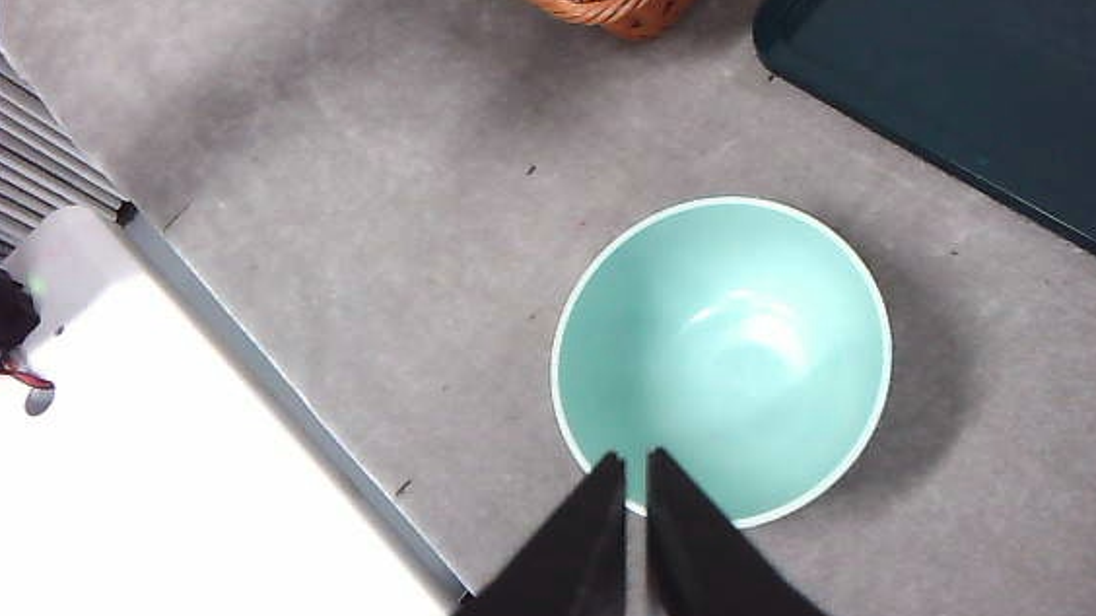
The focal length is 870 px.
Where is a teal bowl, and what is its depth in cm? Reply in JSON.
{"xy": [725, 339], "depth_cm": 35.8}
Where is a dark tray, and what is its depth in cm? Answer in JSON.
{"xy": [1015, 4], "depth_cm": 37.8}
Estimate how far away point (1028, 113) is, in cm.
35.7
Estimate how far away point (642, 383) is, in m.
0.35
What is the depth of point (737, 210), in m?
0.33
